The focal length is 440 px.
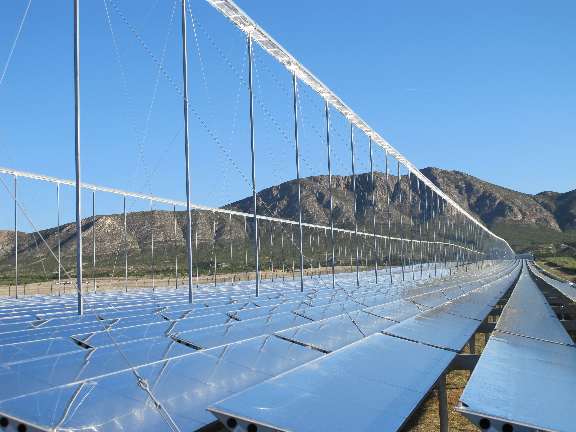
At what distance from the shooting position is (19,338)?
707 centimetres

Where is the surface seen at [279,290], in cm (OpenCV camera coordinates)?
(-41, 362, 2134)

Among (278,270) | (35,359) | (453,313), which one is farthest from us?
(278,270)

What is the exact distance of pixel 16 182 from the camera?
1123cm

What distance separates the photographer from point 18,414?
307 cm

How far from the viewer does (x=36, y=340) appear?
6.56 metres

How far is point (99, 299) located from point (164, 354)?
13906 mm

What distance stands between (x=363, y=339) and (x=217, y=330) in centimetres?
242

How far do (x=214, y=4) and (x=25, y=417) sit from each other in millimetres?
15382

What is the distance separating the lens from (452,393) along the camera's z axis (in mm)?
10211

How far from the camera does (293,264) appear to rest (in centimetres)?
3888

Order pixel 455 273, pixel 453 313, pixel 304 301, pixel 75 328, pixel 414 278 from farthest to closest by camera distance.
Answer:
pixel 455 273 > pixel 414 278 > pixel 304 301 > pixel 453 313 > pixel 75 328

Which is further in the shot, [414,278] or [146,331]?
[414,278]

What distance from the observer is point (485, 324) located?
9.59m

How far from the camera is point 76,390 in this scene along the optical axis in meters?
3.70

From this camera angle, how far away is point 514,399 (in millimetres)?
3363

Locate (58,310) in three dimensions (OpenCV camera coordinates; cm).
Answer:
(-721, 296, 1378)

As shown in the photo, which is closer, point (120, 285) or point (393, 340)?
point (393, 340)

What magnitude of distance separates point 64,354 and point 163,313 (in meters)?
5.49

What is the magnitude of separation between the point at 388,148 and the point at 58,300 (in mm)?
24146

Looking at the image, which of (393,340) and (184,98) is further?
(184,98)

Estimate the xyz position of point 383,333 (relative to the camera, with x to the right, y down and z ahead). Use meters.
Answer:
(1.48, 1.82, 6.79)

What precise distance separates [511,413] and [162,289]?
28.5m
